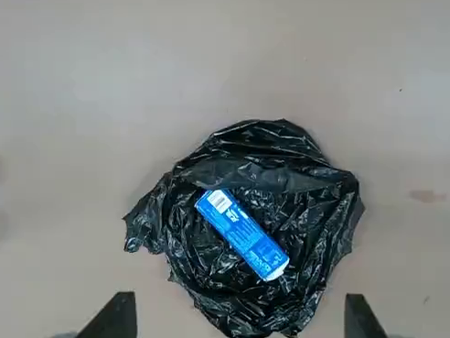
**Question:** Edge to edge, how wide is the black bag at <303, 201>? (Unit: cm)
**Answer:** About 33.0 centimetres across.

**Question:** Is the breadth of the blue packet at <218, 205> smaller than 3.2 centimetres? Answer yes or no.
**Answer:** No

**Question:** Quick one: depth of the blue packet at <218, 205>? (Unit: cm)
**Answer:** It's roughly 57.6 centimetres from the lens.

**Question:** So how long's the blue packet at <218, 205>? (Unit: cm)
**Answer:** I'd guess 18.9 centimetres.

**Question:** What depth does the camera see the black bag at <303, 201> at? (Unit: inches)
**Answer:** 24.8 inches, roughly.

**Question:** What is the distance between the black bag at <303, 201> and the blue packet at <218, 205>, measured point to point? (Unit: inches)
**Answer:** I get 6.1 inches.

